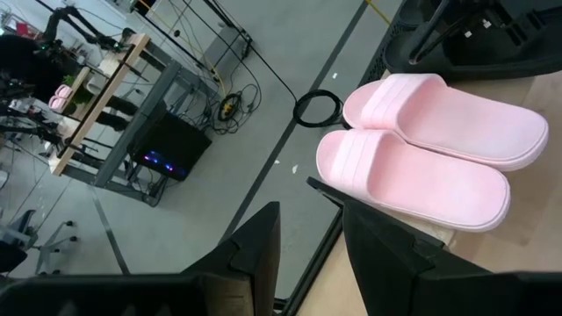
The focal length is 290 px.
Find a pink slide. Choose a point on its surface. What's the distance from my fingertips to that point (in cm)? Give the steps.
Where the fingertips would meet: at (309, 210), depth ~ 11.0 cm
Pink slide: at (475, 128), depth ~ 32.7 cm
Forward = object depth - fingertip depth = 32.7 - 11.0 = 21.7 cm
Right of the fingertips ~ 21.3 cm
Down from the fingertips ~ -5.7 cm
Straight-line distance = sqrt(forward**2 + right**2 + down**2) = sqrt(21.7**2 + 21.3**2 + (-5.7)**2) = 30.9 cm
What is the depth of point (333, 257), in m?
0.54
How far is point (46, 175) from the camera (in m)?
4.04
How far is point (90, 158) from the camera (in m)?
2.36
